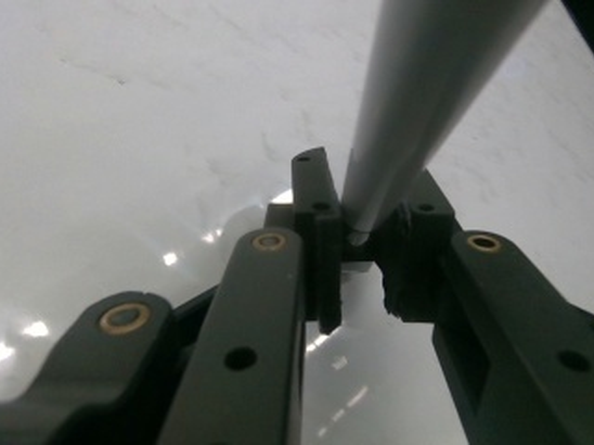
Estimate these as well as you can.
**Camera-to-spot at pixel column 156, row 54 range, in centimetres?**
11.8 centimeters

**Let me know the depth of the spot at pixel column 26, row 41. Measure in centimetres.**
10.5 centimeters

**Between the spot at pixel column 563, row 227 and the whiteboard at column 121, row 112, which is at greater depth? Write "NOT_FOUND" for anything that's not in the picture.**
The spot at pixel column 563, row 227

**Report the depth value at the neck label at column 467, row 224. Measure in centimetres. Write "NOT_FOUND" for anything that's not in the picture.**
NOT_FOUND

**Which one is more in the foreground, the spot at pixel column 56, row 41 or the smooth grey pen-like stick at column 416, row 95? Write "NOT_FOUND" for anything that's not in the picture.**
The smooth grey pen-like stick at column 416, row 95

